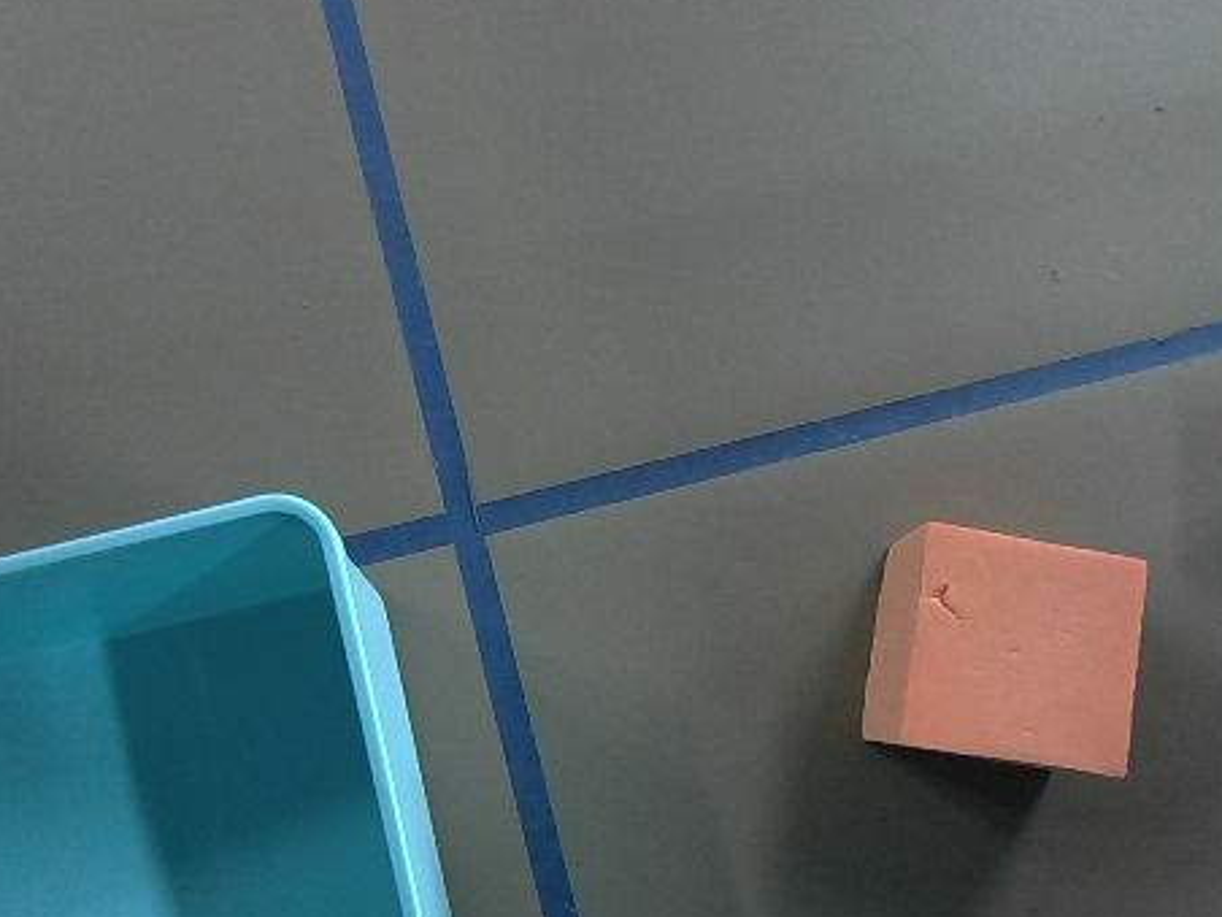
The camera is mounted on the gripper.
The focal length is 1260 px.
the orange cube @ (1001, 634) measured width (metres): 0.07
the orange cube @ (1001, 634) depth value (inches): 13
